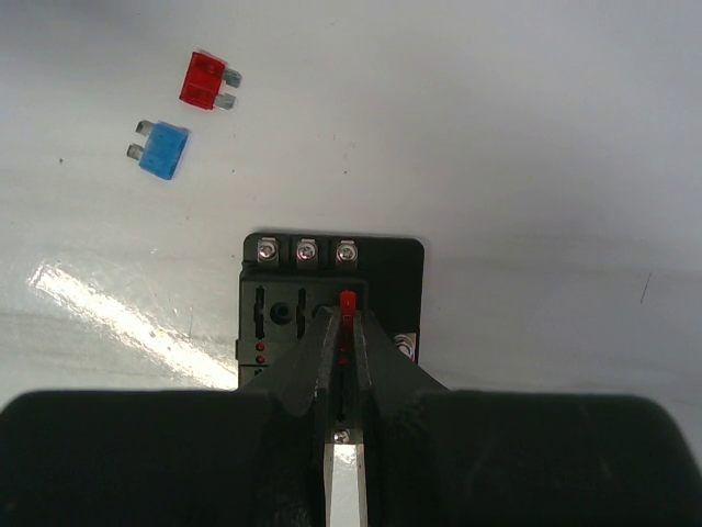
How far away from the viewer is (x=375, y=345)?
10.6 centimetres

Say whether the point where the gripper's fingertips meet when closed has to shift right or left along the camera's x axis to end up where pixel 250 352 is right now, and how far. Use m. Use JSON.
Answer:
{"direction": "left", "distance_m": 0.032}

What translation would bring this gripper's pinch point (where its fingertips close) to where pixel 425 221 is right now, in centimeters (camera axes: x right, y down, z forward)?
(3.4, -3.6, 2.3)

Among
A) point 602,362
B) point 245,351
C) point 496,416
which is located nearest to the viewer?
point 496,416

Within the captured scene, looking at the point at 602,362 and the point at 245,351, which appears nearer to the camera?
the point at 245,351

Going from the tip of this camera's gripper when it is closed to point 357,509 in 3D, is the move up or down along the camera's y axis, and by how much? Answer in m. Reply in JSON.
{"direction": "down", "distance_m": 0.088}

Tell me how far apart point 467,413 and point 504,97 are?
161 millimetres

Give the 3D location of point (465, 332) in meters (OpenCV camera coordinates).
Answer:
(0.046, 0.027, 0.178)

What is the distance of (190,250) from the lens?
0.563ft

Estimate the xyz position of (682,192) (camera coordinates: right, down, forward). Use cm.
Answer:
(13.3, -3.0, 17.3)

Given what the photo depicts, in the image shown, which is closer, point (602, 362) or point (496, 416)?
point (496, 416)

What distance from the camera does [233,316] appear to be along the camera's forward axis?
0.575ft

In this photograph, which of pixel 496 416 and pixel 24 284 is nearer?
pixel 496 416

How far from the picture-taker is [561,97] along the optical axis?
167 millimetres

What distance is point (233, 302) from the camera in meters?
0.175

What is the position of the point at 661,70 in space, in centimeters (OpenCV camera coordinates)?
(12.0, -7.6, 16.7)

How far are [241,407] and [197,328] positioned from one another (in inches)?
5.79

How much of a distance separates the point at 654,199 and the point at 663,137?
0.080 ft

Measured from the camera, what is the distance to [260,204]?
0.558ft

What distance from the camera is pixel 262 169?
0.552ft

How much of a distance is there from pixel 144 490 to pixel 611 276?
0.191m

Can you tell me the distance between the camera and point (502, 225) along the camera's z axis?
17.3 centimetres

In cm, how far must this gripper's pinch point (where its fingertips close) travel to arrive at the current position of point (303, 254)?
3.0

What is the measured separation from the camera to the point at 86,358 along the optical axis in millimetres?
176

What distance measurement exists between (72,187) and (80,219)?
13 mm

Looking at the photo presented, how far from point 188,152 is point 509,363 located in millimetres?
156

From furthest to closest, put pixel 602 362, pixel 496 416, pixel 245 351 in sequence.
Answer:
pixel 602 362, pixel 245 351, pixel 496 416
